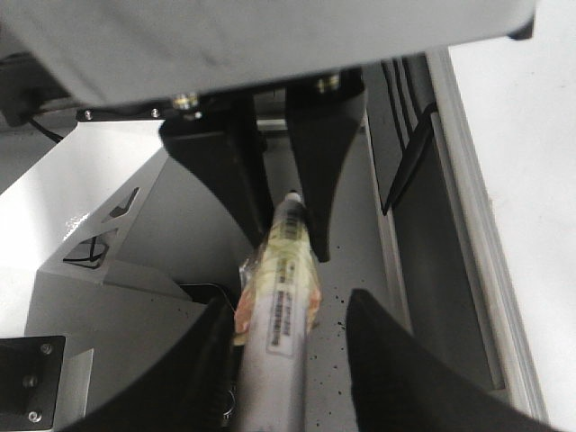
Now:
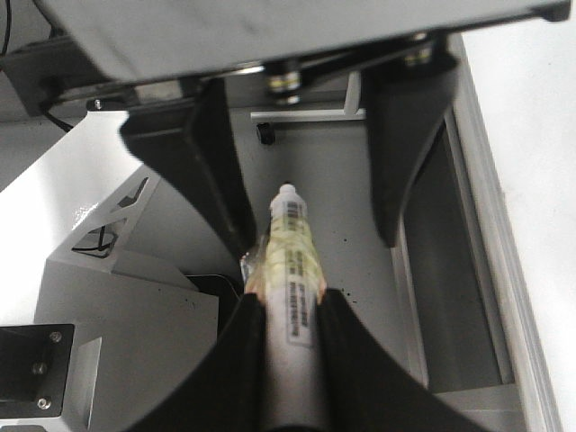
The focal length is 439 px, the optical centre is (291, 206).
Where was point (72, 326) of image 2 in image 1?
[63, 338]
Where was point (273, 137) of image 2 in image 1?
[265, 144]
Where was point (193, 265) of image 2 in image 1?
[187, 274]
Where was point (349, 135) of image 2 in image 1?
hidden
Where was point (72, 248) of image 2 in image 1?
[63, 259]
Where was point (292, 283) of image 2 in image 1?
[280, 292]
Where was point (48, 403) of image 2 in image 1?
[39, 416]
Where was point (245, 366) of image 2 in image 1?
on the gripper
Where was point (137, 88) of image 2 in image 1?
moved
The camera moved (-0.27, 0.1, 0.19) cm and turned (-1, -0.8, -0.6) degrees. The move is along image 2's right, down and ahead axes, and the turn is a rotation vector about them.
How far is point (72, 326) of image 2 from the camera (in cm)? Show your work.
Match in image 1: (63, 338)
Lens distortion: small
With the camera's turn undone = (63, 338) rotated by (1, 0.8, 0.6) degrees = (71, 326)
Shift in x = 71 - 72 = -1 px, too small to triangulate
Estimated depth ~ 38.2 cm
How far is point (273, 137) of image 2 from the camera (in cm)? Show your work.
Match in image 1: (265, 144)
Lens distortion: small
With the camera's turn undone = (265, 144) rotated by (1, 0.8, 0.6) degrees = (272, 136)
Shift in x = 272 - 273 = -1 px, too small to triangulate
Estimated depth ~ 130.8 cm
